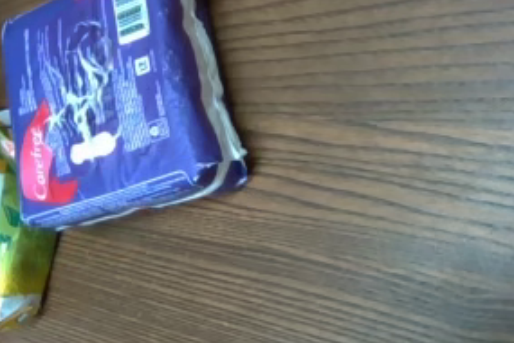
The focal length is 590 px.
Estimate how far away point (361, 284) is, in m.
0.292
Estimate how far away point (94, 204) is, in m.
0.303
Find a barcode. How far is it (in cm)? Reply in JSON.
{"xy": [130, 13], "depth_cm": 29.6}
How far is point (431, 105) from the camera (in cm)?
28.0
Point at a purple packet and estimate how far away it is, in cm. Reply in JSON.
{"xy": [123, 129], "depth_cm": 29.4}
